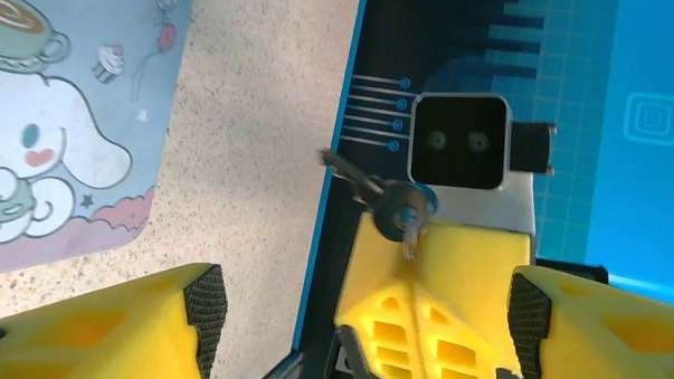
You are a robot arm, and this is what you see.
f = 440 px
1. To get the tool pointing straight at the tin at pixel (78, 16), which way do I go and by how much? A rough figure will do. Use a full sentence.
The sideways and vertical offset from the gripper's axis to the tin is 10 centimeters to the left and 4 centimeters up.
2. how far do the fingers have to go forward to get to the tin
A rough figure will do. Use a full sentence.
The tin lies ahead of the gripper tips, along the gripper axis, by 8 centimeters.
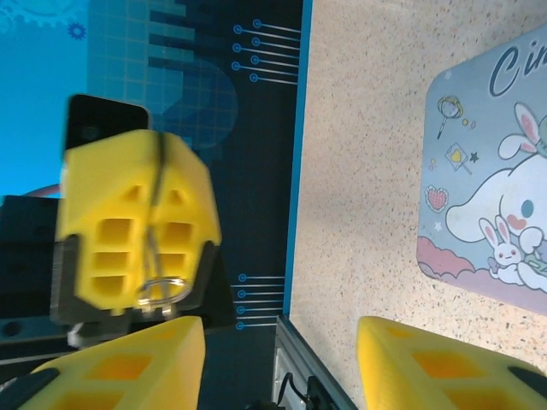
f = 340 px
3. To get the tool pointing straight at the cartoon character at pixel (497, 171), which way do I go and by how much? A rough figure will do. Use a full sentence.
The sideways and vertical offset from the gripper's axis to the cartoon character at pixel (497, 171) is 11 centimeters to the right and 2 centimeters up.
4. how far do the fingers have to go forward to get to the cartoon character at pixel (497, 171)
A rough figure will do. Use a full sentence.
The cartoon character at pixel (497, 171) lies ahead of the gripper tips, along the gripper axis, by 9 centimeters.
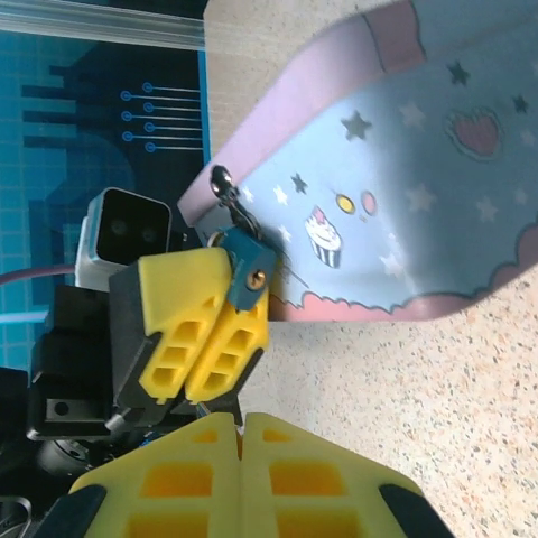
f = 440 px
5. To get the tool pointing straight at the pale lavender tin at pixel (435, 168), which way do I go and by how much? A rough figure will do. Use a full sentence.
The sideways and vertical offset from the gripper's axis to the pale lavender tin at pixel (435, 168) is 5 centimeters to the right and 5 centimeters up.
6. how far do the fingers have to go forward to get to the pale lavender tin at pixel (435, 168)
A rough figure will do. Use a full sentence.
The pale lavender tin at pixel (435, 168) lies ahead of the gripper tips, along the gripper axis, by 4 centimeters.
